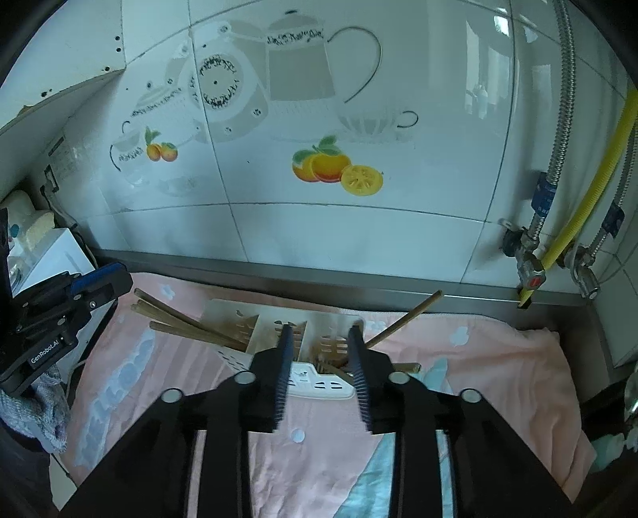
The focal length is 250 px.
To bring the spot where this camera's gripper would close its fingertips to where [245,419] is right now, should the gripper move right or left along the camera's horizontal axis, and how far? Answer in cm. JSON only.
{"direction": "left", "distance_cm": 2.5}

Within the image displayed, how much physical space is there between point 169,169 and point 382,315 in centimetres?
37.9

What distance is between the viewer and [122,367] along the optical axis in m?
0.37

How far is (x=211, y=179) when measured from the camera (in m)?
0.29

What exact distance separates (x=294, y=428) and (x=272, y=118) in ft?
1.30

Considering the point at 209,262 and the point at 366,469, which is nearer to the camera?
the point at 366,469

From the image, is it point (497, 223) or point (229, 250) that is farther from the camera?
point (229, 250)

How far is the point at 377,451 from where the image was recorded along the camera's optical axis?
0.27 meters

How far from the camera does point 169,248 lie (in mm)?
412

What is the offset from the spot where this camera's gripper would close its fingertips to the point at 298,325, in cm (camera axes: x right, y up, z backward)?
(-2.5, -3.0, -16.8)

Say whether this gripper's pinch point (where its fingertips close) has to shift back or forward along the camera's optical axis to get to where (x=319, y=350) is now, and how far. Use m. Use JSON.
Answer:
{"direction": "forward", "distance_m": 0.166}

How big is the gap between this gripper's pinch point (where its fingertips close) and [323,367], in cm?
14.9

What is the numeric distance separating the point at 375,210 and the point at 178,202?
28.9cm

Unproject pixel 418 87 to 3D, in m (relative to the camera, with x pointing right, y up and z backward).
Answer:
(0.092, 0.169, -0.165)

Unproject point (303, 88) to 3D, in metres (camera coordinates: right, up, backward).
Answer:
(-0.014, 0.177, -0.189)

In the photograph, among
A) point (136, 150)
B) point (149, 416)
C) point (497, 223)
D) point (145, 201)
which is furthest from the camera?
point (145, 201)

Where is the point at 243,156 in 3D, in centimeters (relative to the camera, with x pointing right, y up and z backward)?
(-8.7, 13.4, -25.6)

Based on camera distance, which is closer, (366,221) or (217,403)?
(217,403)

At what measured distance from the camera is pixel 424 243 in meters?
0.29

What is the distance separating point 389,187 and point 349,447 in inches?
13.31

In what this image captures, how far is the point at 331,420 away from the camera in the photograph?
307mm

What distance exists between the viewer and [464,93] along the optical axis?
6.02 inches

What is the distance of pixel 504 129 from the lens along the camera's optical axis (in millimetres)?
161

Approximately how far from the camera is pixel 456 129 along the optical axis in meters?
0.18

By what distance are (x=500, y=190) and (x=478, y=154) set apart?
0.175ft

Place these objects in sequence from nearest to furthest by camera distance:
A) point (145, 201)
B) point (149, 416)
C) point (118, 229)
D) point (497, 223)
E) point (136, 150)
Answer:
point (149, 416) < point (497, 223) < point (136, 150) < point (145, 201) < point (118, 229)

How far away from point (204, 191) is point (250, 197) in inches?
2.86
